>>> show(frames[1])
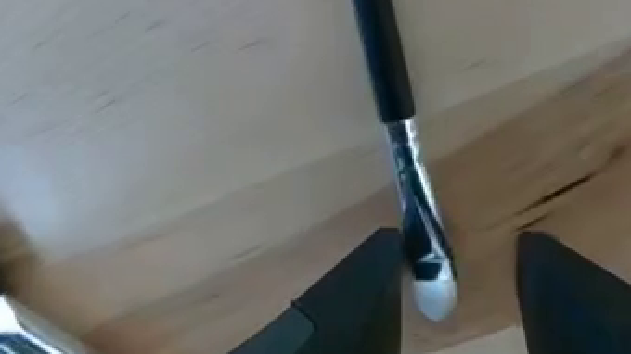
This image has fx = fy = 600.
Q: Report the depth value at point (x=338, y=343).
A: 6.5 centimetres
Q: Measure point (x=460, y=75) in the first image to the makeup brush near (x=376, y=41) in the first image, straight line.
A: 1.4 centimetres
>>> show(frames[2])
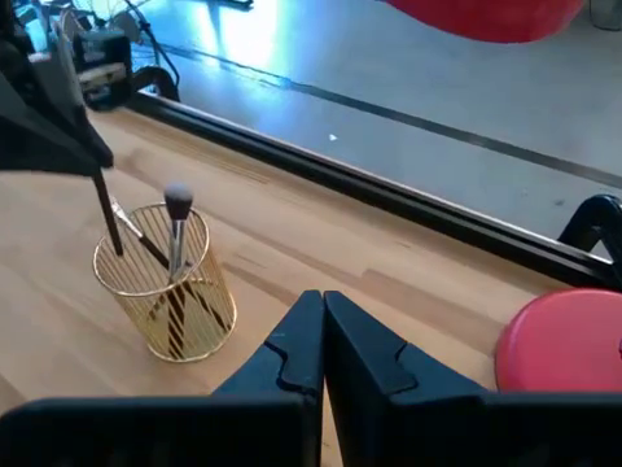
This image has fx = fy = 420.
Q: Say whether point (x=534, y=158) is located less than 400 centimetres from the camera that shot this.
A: yes
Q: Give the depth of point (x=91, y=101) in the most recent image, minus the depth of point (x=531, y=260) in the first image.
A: 20.3 centimetres
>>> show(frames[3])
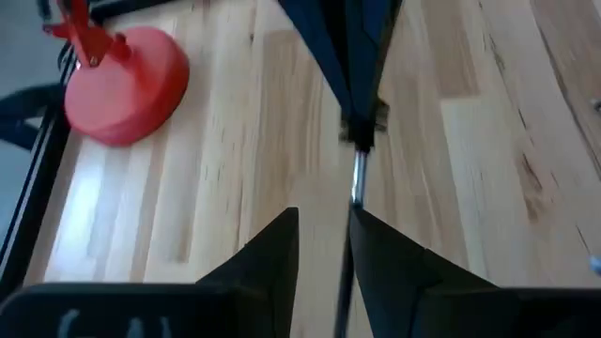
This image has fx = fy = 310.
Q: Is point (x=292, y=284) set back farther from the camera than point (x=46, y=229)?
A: no
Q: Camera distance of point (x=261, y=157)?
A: 28.0 centimetres
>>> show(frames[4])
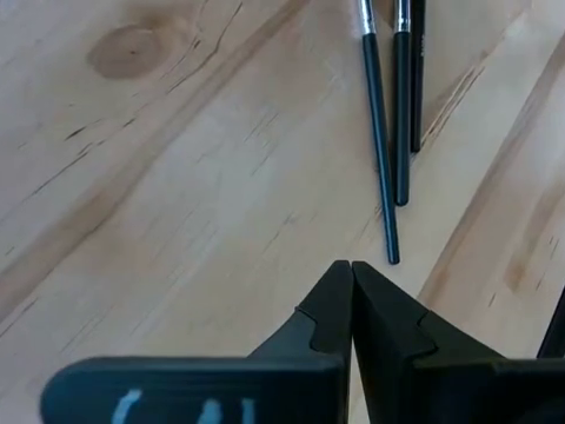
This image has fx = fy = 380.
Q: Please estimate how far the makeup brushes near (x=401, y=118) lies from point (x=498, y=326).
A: 12.5 centimetres
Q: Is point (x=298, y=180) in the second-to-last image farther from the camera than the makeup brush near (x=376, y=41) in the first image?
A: yes
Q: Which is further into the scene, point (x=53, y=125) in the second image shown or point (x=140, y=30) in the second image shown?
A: point (x=140, y=30) in the second image shown
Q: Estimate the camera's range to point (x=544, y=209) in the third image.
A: 20.8 centimetres
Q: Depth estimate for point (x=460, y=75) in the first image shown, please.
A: 9.1 centimetres
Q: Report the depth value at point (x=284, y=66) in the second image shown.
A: 241.3 centimetres
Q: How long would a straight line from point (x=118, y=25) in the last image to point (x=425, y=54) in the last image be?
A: 14.1 centimetres
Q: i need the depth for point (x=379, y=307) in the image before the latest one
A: 8.0 centimetres
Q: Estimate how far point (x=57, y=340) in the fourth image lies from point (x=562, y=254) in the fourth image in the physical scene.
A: 26.5 centimetres
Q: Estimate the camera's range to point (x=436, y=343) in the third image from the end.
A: 33.3 centimetres
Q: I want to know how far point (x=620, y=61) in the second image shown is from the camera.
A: 227.2 centimetres
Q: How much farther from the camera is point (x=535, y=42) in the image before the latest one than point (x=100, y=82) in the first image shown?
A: 14.6 centimetres
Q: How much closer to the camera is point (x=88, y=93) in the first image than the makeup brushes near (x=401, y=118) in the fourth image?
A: 7.0 centimetres
